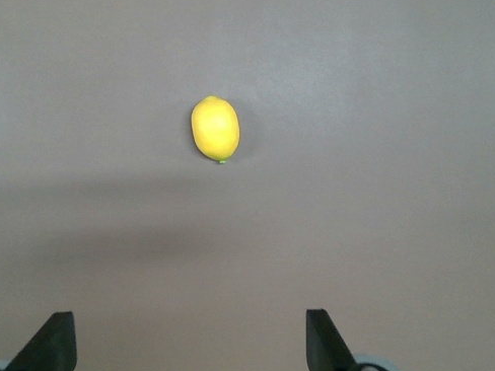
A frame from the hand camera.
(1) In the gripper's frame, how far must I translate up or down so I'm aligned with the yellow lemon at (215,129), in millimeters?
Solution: up: 76 millimeters
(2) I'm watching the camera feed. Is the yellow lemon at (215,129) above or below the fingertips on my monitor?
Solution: above
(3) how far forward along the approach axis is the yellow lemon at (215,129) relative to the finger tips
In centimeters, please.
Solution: 36.3 centimeters
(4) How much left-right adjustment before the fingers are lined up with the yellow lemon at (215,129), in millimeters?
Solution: right: 11 millimeters
